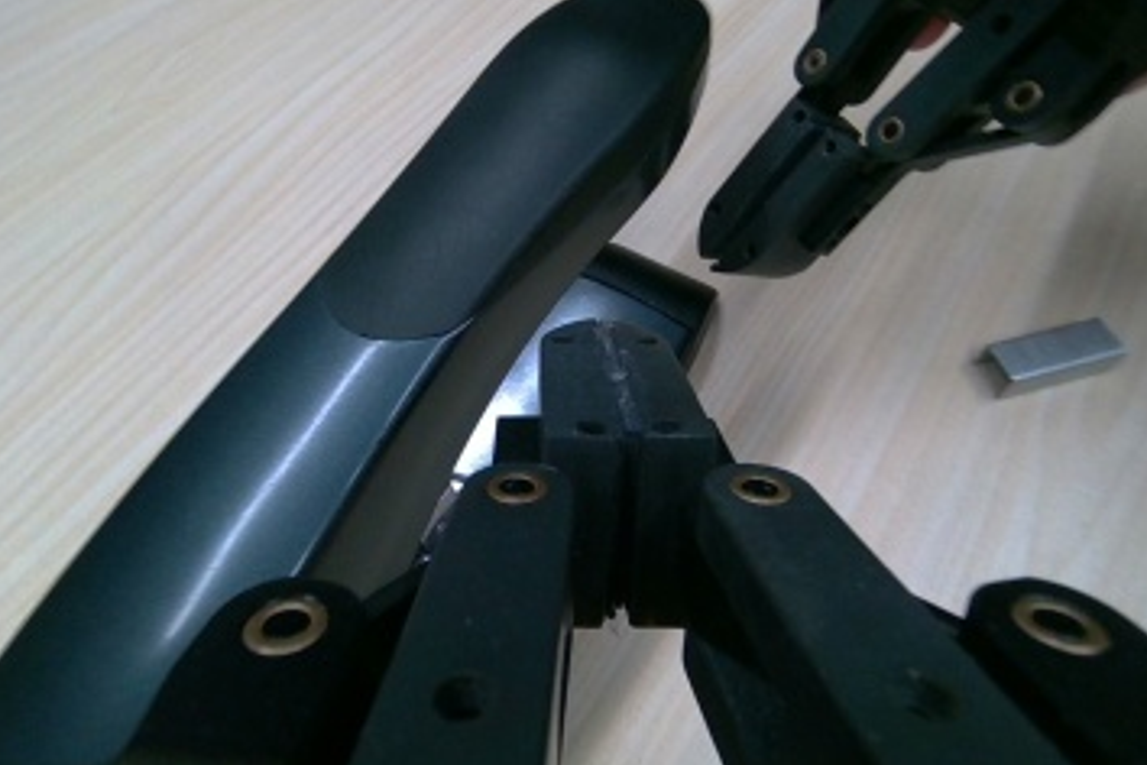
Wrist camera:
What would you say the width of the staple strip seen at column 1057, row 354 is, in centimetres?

Roughly 1.6cm.

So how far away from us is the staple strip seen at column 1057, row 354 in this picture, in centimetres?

Roughly 19.2cm.

